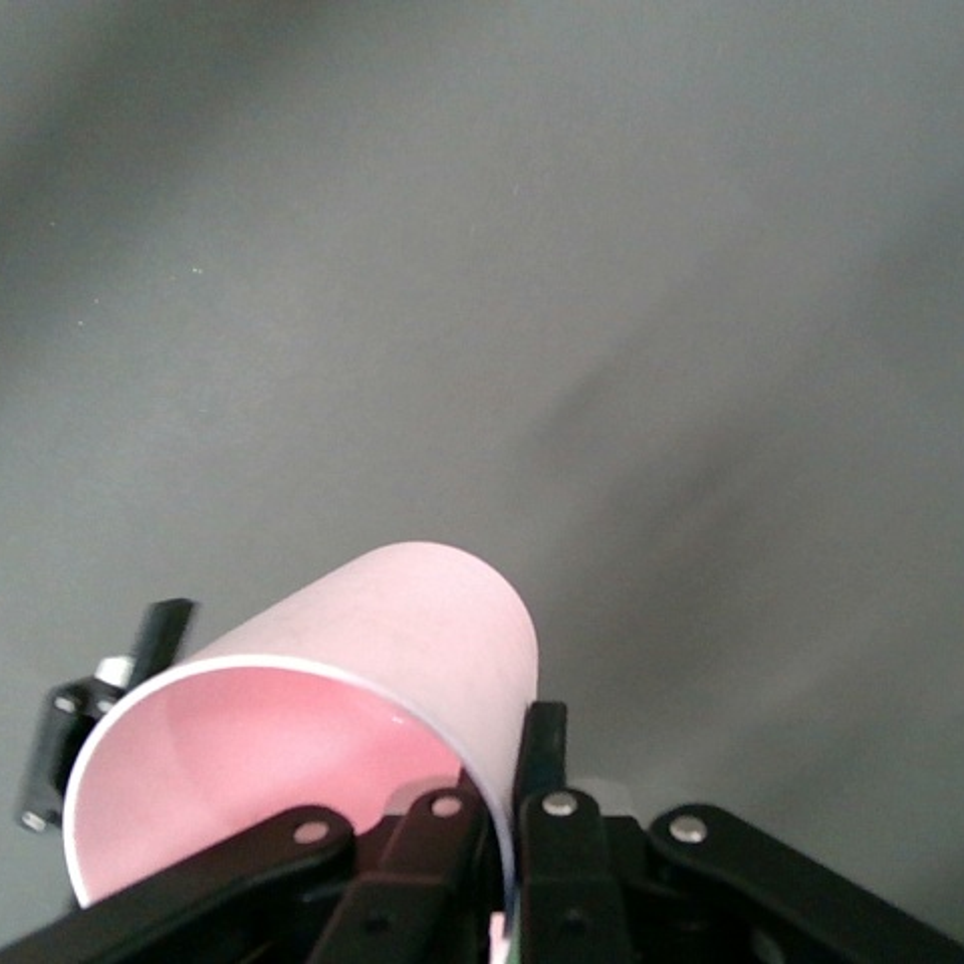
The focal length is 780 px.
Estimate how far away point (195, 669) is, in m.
0.121
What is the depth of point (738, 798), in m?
0.718
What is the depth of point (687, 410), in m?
0.602
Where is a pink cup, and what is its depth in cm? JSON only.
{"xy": [300, 724], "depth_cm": 18.1}
